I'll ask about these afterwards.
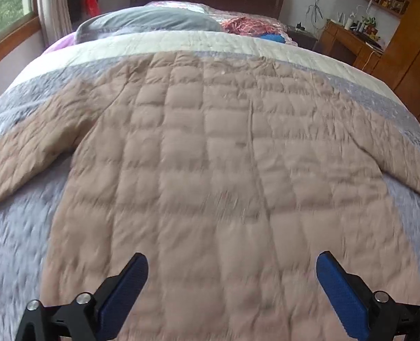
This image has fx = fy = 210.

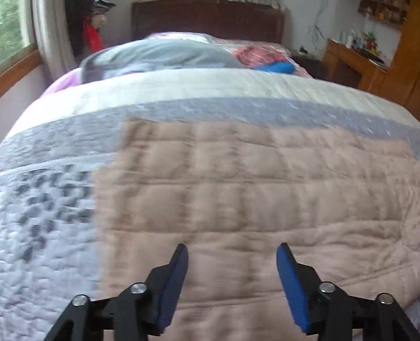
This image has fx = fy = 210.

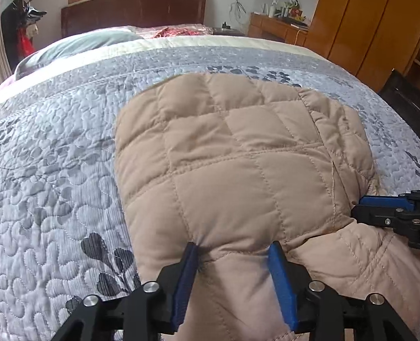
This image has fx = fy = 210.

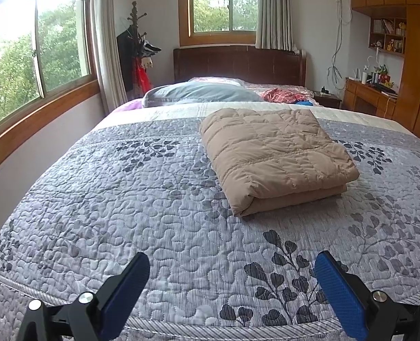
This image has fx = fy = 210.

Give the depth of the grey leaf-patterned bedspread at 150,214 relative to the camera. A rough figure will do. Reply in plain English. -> From the viewpoint of this photo, the grey leaf-patterned bedspread at 150,214 is 32 cm away.
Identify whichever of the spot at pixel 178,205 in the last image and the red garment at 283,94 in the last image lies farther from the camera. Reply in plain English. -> Seen from the camera, of the spot at pixel 178,205 in the last image and the red garment at 283,94 in the last image the further one is the red garment at 283,94 in the last image.
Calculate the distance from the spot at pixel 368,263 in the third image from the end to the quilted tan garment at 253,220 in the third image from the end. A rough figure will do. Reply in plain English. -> The real-world distance between the spot at pixel 368,263 in the third image from the end and the quilted tan garment at 253,220 in the third image from the end is approximately 14 cm.
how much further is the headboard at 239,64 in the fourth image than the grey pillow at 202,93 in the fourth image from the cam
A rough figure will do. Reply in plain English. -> With the grey pillow at 202,93 in the fourth image set to zero depth, the headboard at 239,64 in the fourth image sits at 139 cm.
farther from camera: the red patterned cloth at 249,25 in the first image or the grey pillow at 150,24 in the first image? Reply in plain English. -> Checking the red patterned cloth at 249,25 in the first image against the grey pillow at 150,24 in the first image, the farther from the camera turns out to be the red patterned cloth.
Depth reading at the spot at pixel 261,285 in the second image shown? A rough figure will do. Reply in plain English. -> From where the picture was taken, the spot at pixel 261,285 in the second image shown is about 15 cm away.
